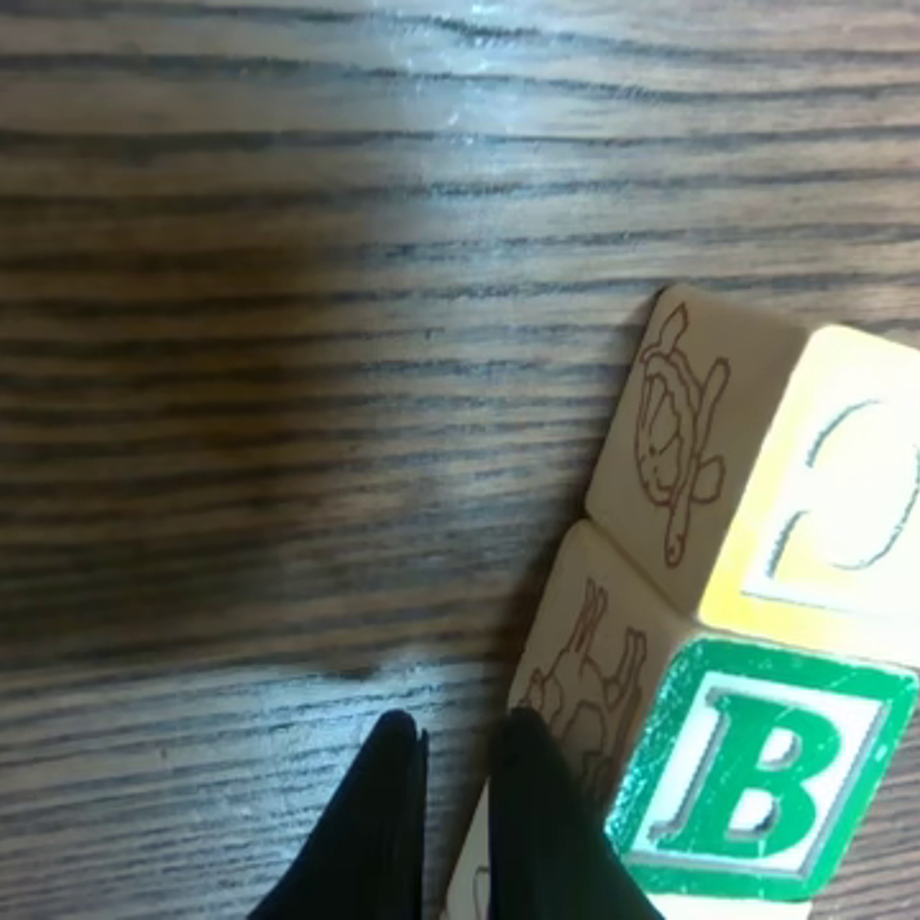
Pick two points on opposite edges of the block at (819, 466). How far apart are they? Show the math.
Real span ≈ 2.9 cm
Endpoints: (761, 637), (864, 335)
Apparent span = √((864 − 761)² + (637 − 335)²) = 319 px
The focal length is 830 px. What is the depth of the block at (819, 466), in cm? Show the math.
Distance from the camera = focal length × real span / apparent span = 830 × 2.9 / 319 = 7.5 cm
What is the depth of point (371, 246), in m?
0.09
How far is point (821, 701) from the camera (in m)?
0.08
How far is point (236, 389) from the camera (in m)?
0.09
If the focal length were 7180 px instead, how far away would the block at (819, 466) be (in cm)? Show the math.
Distance from the camera = focal length × real span / apparent span = 7180 × 2.9 / 319 = 65.3 cm
